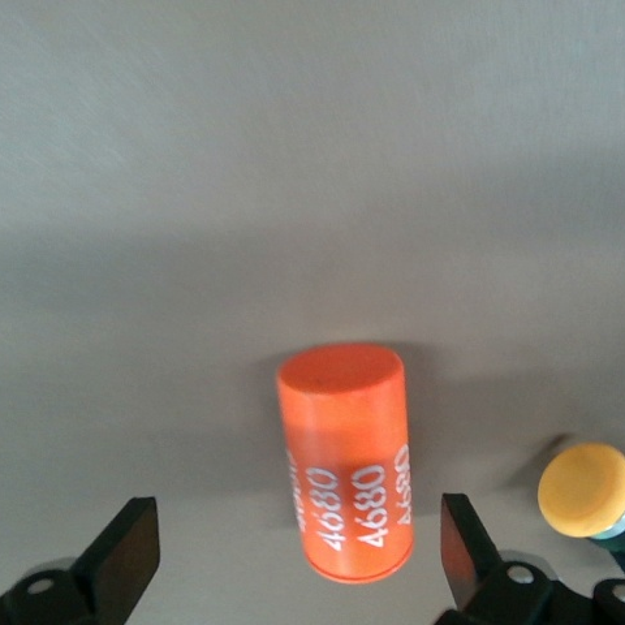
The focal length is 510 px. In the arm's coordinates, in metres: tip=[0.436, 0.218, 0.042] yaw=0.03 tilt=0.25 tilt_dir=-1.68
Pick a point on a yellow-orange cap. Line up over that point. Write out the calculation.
Yellow-orange cap: pixel (585, 491)
Where the gripper would land: (305, 485)
Gap right in the picture ≈ 0.105 m
Gap up in the picture ≈ -0.014 m
Picture right, in the arm's axes = (cos(yaw), sin(yaw)) = (cos(0.03), sin(0.03)) = (1.000, 0.030)
Picture up, in the arm's axes = (-sin(yaw), cos(yaw)) = (-0.030, 1.000)
Move = gap right × picture right + gap up × picture up = 0.105 × (1.000, 0.030) + (-0.014) × (-0.030, 1.000) = (0.105, -0.011) m
Goal = tip + move = (0.436, 0.218) + (0.105, -0.011) = (0.541, 0.207) m
Distance to move = √(0.105² + (-0.011)²) = 0.106 m
Lined up to begin with (within 0.02 m)? 0.106 ≥ 0.02, so no
